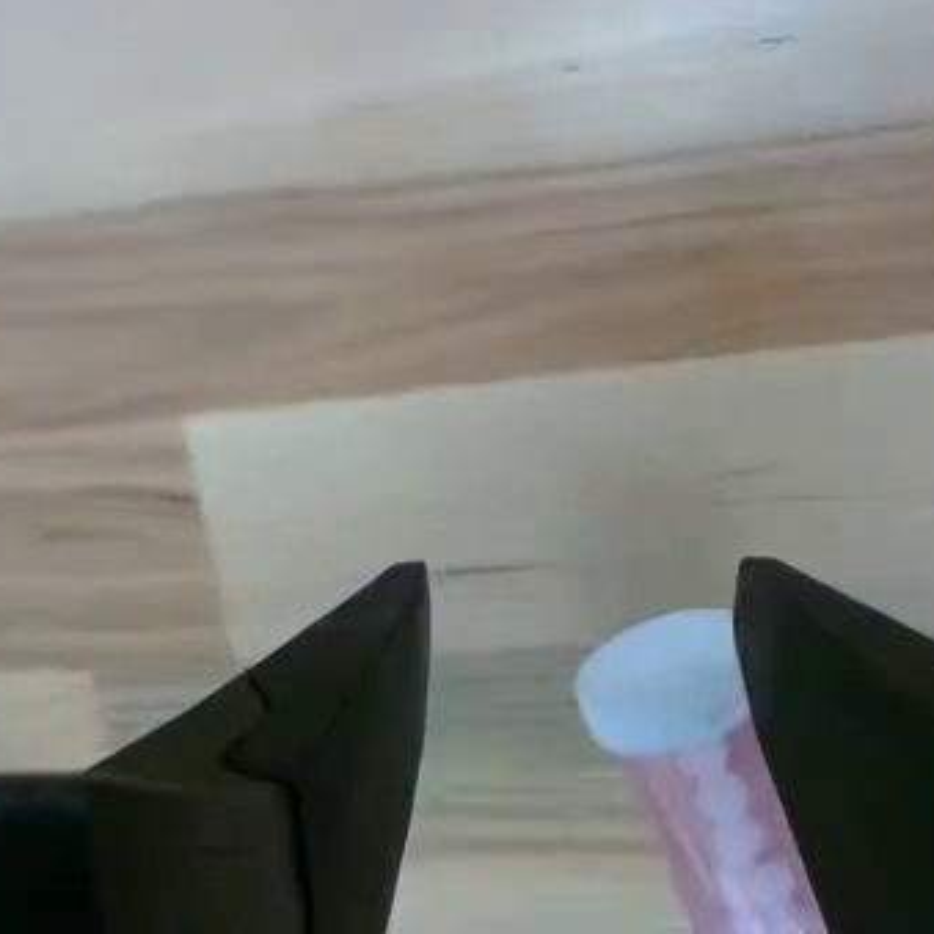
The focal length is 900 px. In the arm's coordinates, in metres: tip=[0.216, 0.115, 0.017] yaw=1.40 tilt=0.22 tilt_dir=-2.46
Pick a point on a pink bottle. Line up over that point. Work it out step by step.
Pink bottle: at (659, 681)
Spot straight below the gripper: (596, 532)
Error right in the picture ≈ 0.010 m
Error up in the picture ≈ -0.024 m
Picture right, in the arm's axes = (cos(yaw), sin(yaw)) = (cos(1.40), sin(1.40)) = (0.170, 0.985)
Picture up, in the arm's axes = (-sin(yaw), cos(yaw)) = (-0.985, 0.170)
Move = error right * picture right + error up * picture up = 0.010 * (0.170, 0.985) + (-0.024) * (-0.985, 0.170) = (0.025, 0.006) m
New position = tip + move = (0.216, 0.115) + (0.025, 0.006) = (0.241, 0.121) m
Distance to move = sqrt(0.025^2 + 0.006^2) = 0.026 m
Lined up to begin with (within 0.02 m)? 0.026 >= 0.02, so no
